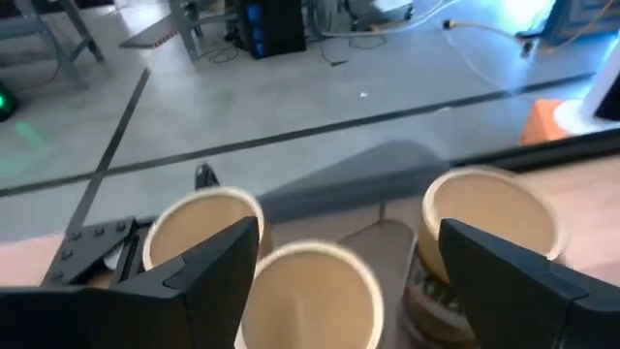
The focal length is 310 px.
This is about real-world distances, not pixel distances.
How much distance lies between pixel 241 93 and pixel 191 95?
41.5 centimetres

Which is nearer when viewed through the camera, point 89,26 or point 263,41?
point 263,41

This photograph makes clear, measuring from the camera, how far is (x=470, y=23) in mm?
2778

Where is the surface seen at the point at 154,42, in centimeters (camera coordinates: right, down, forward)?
(-169.4, -145.2, 332.8)

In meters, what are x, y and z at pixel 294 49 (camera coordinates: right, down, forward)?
(-0.161, -1.150, 2.814)

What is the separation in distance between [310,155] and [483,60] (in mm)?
1575

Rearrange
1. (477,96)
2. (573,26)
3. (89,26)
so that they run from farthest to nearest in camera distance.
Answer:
(89,26), (573,26), (477,96)

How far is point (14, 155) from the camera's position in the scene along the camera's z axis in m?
2.13

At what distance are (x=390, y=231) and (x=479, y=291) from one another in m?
0.19

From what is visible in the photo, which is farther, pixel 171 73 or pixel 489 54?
pixel 171 73

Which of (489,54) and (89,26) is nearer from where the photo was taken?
(489,54)

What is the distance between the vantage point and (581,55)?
2.19 metres

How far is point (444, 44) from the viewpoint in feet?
8.38

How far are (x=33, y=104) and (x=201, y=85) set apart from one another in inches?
59.41

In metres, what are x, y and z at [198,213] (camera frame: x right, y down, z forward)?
(-0.062, 0.019, 0.169)

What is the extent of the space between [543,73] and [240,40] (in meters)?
2.57

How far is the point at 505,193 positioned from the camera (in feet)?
0.49

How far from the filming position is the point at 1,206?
1756 mm

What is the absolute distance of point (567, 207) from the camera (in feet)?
0.90

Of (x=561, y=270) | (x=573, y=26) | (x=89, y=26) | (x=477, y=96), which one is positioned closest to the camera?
(x=561, y=270)

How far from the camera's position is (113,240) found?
0.896 feet

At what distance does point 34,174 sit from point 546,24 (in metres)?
3.72

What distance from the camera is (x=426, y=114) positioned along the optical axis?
1916 millimetres
